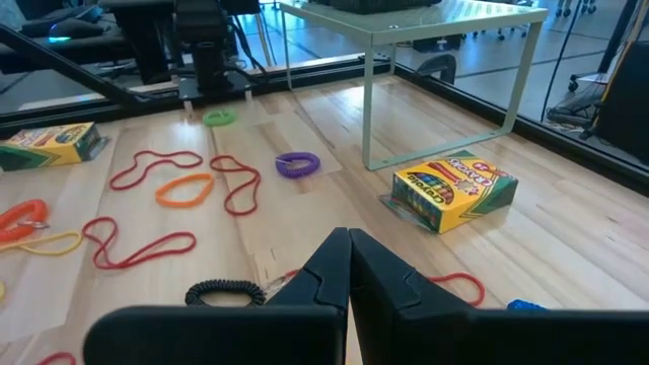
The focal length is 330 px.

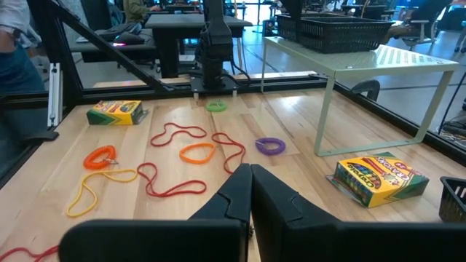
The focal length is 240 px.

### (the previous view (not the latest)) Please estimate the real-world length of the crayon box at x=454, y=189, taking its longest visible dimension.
0.116m

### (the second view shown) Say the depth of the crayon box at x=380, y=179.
0.325m

